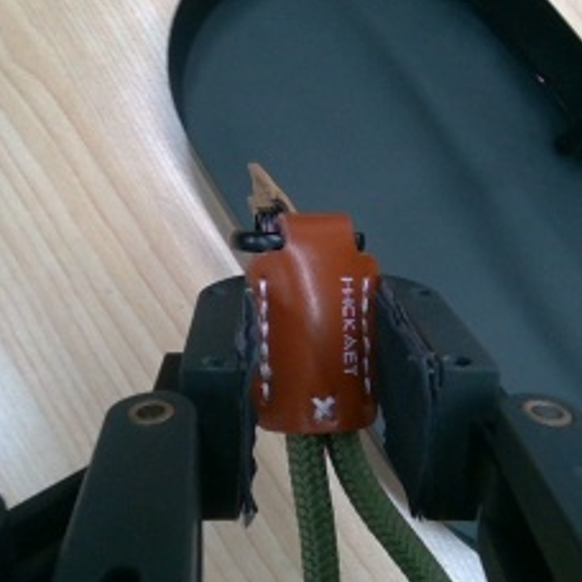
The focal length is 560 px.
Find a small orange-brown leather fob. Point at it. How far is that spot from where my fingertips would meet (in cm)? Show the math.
Where the fingertips would meet: pixel (311, 322), depth ≈ 11.2 cm
Small orange-brown leather fob: pixel (310, 279), depth ≈ 9.6 cm
Forward = object depth - fingertip depth = 9.6 - 11.2 = -1.6 cm
Right of the fingertips ≈ -0.1 cm
Down from the fingertips ≈ -0.8 cm
Distance = √(forward² + right² + down²) = √((-1.6)² + (-0.1)² + (-0.8)²) = 1.8 cm
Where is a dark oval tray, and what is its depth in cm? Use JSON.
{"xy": [363, 85], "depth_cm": 25.0}
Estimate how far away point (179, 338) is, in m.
0.230
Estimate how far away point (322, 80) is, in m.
0.251
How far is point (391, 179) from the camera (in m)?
0.241
